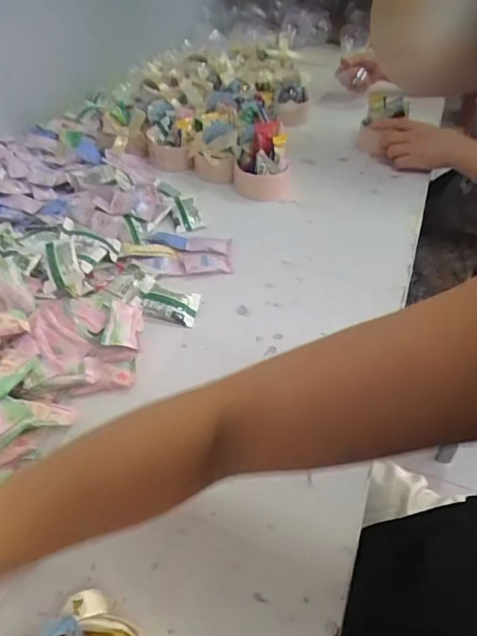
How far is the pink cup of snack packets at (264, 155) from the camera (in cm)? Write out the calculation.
Edges: (261, 120), (261, 201)
Physical size ≈ 12.1 cm
Size in pixels = 201 - 120 = 81 px
Focal length ≈ 500 px
Distance from the camera = focal length * physical size / size in pixels = 500 * 12.1 / 81 = 74.7 cm
